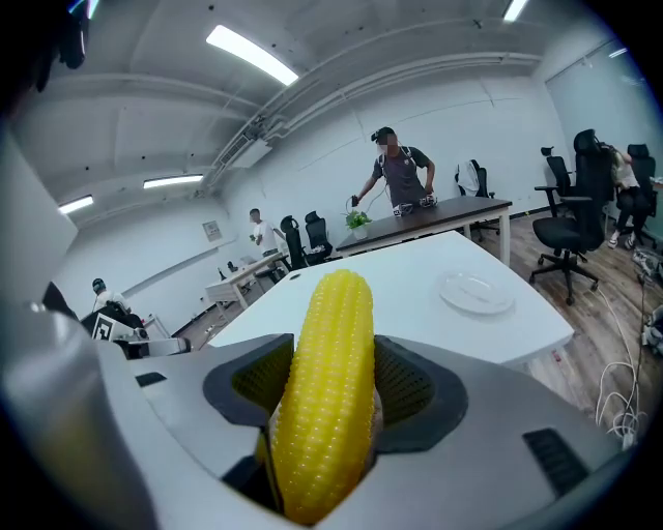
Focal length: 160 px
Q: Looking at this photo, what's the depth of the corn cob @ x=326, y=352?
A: around 0.08 meters
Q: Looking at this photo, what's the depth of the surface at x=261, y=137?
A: around 2.57 meters
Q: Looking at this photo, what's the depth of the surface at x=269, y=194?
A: around 3.71 meters
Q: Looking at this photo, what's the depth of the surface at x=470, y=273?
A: around 0.31 meters
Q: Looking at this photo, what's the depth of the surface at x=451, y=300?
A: around 0.27 meters
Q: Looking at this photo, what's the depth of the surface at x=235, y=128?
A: around 2.49 meters
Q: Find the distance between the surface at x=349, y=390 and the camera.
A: around 0.07 meters
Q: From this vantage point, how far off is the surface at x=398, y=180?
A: around 1.47 meters
